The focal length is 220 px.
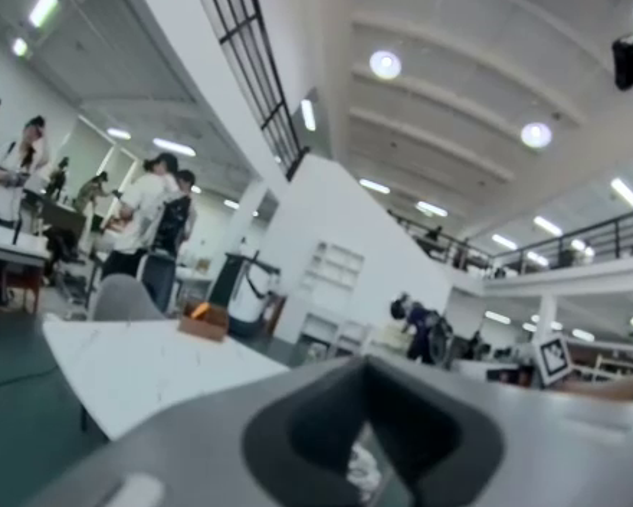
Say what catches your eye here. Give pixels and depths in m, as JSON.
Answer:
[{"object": "box", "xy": [202, 323], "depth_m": 0.837}]

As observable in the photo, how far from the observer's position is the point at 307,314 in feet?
12.70

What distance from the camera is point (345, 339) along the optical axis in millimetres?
3627

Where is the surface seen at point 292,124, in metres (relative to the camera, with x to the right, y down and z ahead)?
(-0.543, -2.520, 3.956)

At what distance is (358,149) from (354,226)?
4523mm

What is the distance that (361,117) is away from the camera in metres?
5.76

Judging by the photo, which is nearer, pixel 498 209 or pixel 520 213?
pixel 520 213

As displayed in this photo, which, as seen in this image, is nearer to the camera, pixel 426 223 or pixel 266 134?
pixel 266 134

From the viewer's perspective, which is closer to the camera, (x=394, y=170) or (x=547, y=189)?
(x=547, y=189)

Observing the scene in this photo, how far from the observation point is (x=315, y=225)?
4.32 meters

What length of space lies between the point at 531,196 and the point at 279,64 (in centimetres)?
655.2

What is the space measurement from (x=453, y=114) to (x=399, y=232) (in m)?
3.66

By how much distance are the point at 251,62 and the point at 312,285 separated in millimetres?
3647

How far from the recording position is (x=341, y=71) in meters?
4.13

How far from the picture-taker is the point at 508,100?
10.009 ft

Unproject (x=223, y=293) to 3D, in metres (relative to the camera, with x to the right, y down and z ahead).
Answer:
(-1.291, 0.540, 2.969)

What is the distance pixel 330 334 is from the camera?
12.528ft

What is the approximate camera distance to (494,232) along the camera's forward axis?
686.7cm
